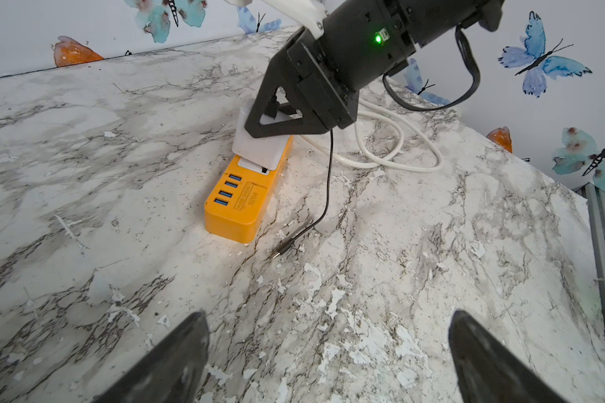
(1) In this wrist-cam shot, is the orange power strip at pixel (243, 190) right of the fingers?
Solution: no
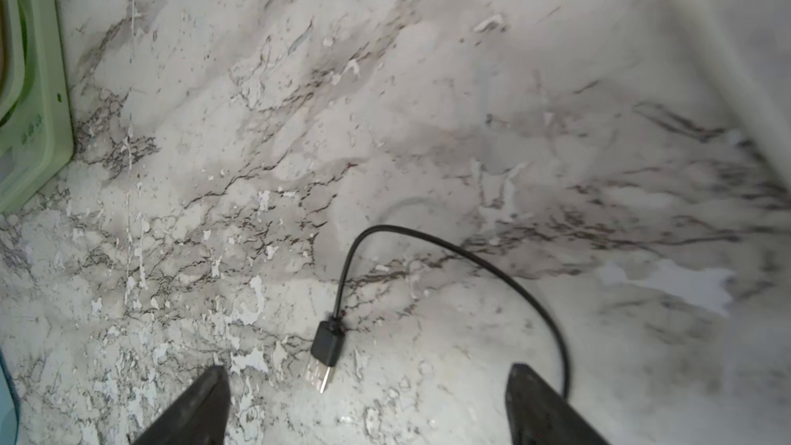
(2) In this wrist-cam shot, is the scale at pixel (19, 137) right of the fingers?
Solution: no
